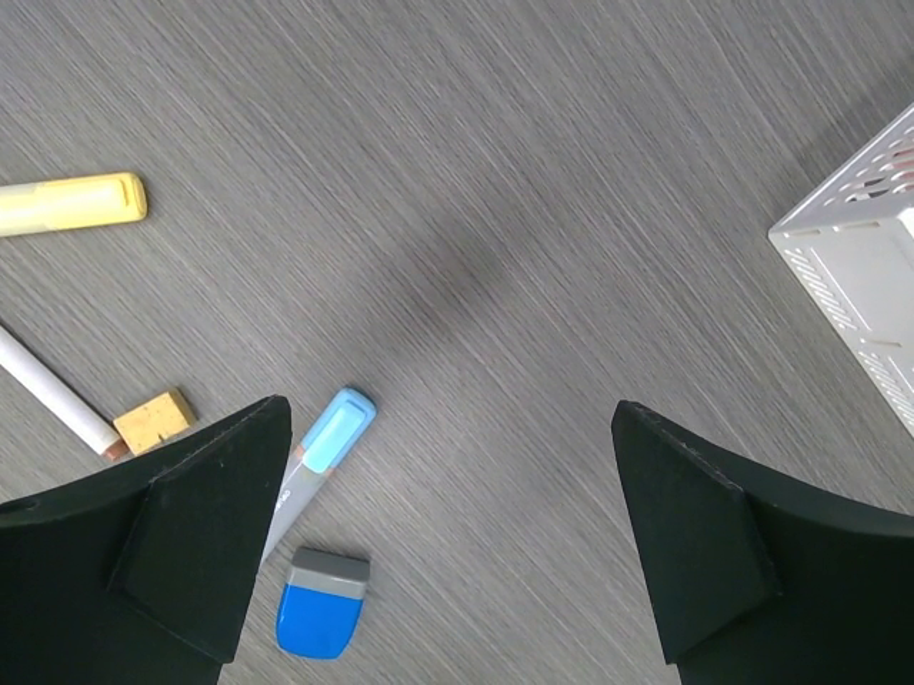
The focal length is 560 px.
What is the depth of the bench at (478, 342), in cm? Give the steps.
Physical size ≈ 46.0 cm
Opposite edges: (27, 342), (841, 342)
Apparent size = 841 - 27 = 814 px
Distance = focal length * physical size / apparent size = 560 * 46.0 / 814 = 31.6 cm
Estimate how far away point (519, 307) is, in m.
0.314
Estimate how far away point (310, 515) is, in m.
0.313
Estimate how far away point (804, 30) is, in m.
0.315
